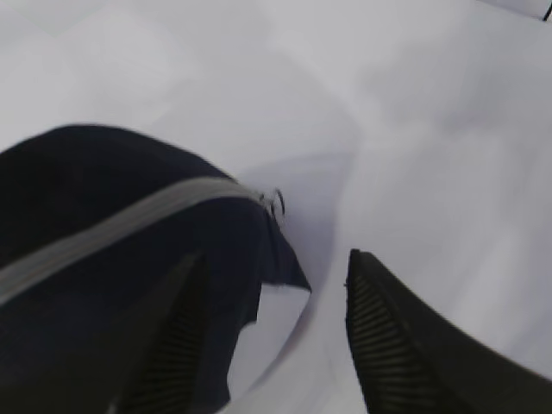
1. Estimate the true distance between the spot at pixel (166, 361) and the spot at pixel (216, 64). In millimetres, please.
393 mm
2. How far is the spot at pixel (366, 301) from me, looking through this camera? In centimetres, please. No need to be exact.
10 cm
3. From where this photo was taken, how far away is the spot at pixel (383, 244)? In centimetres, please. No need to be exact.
35 cm
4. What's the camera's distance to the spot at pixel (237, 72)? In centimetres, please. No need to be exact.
43 cm
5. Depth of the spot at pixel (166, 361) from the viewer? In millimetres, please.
82 mm
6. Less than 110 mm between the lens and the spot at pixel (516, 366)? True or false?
true
